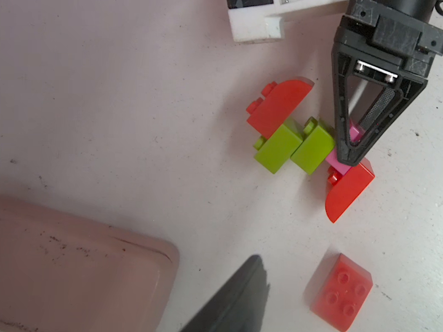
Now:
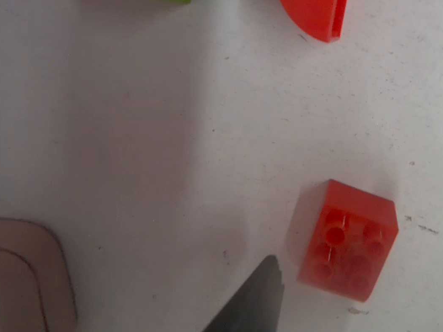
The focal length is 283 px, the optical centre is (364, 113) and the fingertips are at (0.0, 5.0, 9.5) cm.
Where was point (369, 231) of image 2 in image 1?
[357, 282]
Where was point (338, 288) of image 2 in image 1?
[332, 320]
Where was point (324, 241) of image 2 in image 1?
[332, 285]
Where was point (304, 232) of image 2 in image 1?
[317, 285]
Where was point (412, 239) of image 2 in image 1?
[376, 300]
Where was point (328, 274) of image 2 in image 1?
[328, 309]
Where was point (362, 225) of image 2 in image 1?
[355, 278]
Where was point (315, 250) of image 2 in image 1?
[324, 293]
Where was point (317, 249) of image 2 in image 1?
[326, 291]
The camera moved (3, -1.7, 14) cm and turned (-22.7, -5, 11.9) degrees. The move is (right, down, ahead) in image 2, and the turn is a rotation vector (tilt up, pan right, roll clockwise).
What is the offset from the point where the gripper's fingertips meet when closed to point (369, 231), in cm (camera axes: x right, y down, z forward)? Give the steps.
Match in image 1: (357, 282)
Lens distortion: small, but non-square pixels can throw off triangulation
Depth ≈ 11.1 cm
Right of the camera ≈ 0.2 cm
Down from the camera ≈ 4.3 cm
From the fingertips = (right, down, depth) − fingertips = (0.2, 4.3, 11.1) − (0.0, 5.0, 9.5) = (0.2, -0.7, 1.6) cm
Between the fingers? no
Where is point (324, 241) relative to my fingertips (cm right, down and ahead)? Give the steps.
Match in image 1: (332, 285)
Lens distortion: small, but non-square pixels can throw off triangulation
Depth ≈ 10.6 cm
Right of the camera ≈ -1.5 cm
Down from the camera ≈ 4.5 cm
From the fingertips = (right, down, depth) − fingertips = (-1.5, 4.5, 10.6) − (0.0, 5.0, 9.5) = (-1.5, -0.5, 1.1) cm
Between the fingers? maybe
